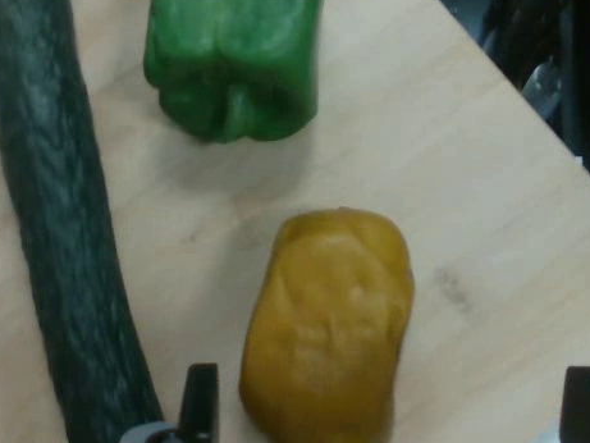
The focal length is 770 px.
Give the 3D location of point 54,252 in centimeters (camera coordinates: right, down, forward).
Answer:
(-8.9, 1.2, 28.2)

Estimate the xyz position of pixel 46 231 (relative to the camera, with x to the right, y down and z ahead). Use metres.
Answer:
(-0.092, 0.004, 0.285)

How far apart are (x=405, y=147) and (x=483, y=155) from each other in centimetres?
3.3

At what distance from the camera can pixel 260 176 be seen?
336 mm

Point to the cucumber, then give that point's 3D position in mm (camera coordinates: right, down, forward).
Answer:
(59, 223), at (-88, 1, 285)

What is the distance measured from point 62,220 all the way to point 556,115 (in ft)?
1.79

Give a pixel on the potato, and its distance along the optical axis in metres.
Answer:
(328, 333), 0.261 metres

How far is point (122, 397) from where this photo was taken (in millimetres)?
270

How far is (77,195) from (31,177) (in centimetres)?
1.9

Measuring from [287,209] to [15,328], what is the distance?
12.5 cm

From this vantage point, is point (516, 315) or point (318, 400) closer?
point (318, 400)

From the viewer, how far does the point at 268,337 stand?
10.44 inches

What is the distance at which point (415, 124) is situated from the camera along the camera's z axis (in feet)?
1.12

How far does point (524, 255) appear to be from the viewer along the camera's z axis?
324 millimetres

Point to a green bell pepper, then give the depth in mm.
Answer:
(237, 31), 280 mm

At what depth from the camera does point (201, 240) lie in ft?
1.08

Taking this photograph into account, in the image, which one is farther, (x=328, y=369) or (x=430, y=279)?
(x=430, y=279)

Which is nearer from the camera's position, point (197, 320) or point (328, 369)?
point (328, 369)

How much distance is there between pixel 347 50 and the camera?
0.35 metres

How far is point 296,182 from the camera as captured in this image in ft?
1.10
